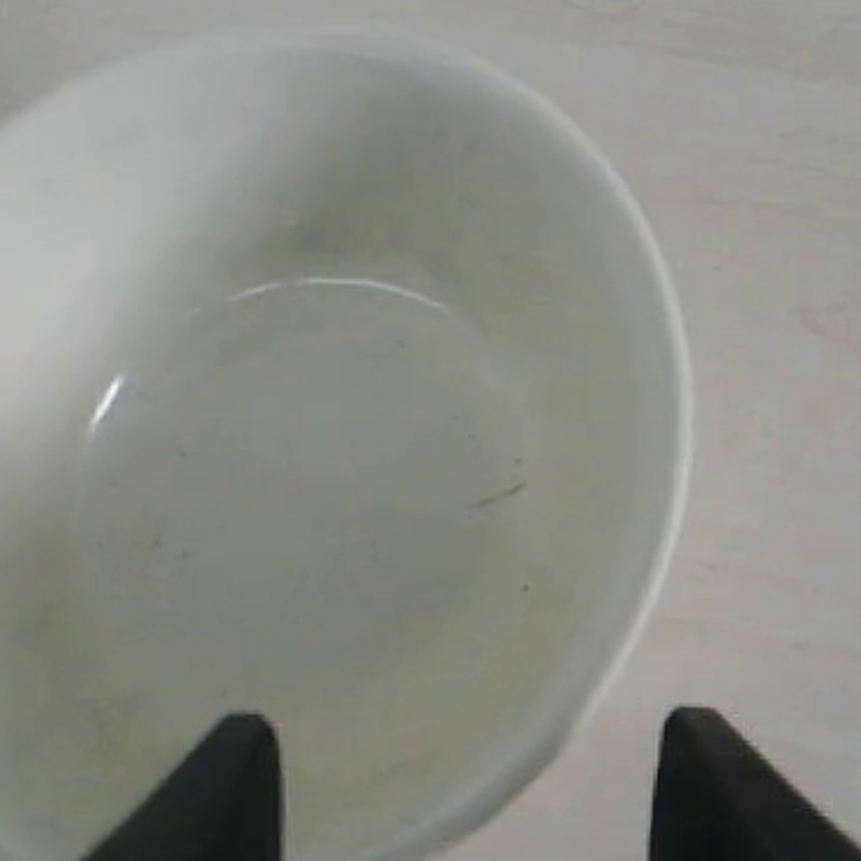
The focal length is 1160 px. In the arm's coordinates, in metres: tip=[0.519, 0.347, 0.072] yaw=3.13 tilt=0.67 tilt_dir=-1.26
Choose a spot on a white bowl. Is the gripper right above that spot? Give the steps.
White bowl: pixel (261, 389)
Where the gripper would land: (558, 802)
Offset right in the image ≈ -0.055 m
Offset up in the image ≈ 0.073 m
Image right, in the arm's axes = (cos(yaw), sin(yaw)) = (cos(3.13), sin(3.13)) = (-1.000, 0.012)
Image up, in the arm's axes = (-sin(yaw), cos(yaw)) = (-0.012, -1.000)
Move = offset right × image right + offset up × image up = -0.055 × (-1.000, 0.012) + 0.073 × (-0.012, -1.000) = (0.054, -0.074) m
New position = tip + move = (0.519, 0.347) + (0.054, -0.074) = (0.573, 0.273) m
Length of the move = √(0.054² + (-0.074)²) = 0.092 m
Lined up (within 0.02 m)? 0.092 ≥ 0.02, so no
